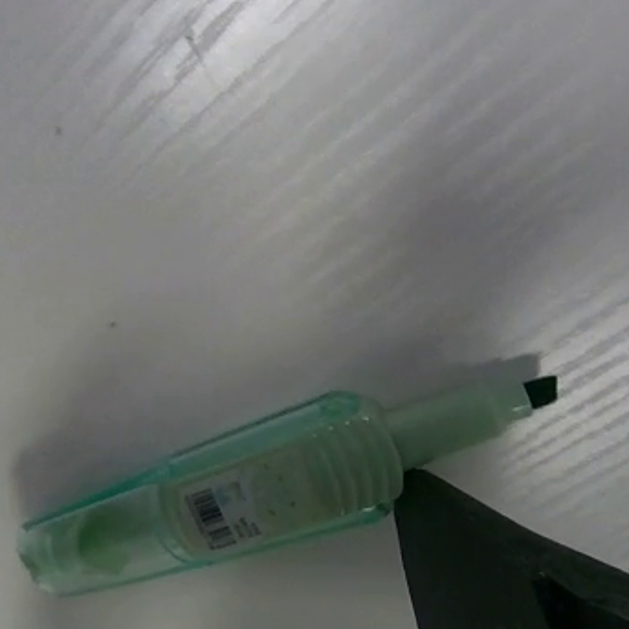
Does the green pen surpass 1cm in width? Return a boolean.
true
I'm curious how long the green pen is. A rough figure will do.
around 12cm
